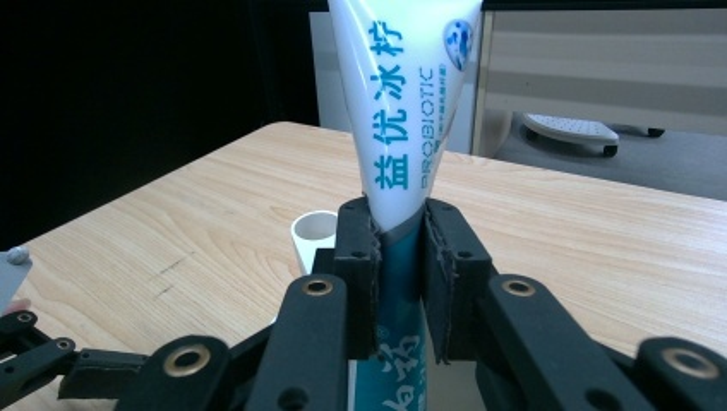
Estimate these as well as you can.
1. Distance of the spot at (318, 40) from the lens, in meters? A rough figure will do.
1.42 meters
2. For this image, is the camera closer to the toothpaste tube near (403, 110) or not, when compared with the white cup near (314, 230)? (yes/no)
yes
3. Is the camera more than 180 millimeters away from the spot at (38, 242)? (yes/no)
yes
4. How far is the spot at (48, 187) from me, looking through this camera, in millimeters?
1045 millimeters
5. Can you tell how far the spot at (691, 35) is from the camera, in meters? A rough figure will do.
0.95 meters
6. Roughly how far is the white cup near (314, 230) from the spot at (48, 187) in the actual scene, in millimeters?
1241 millimeters
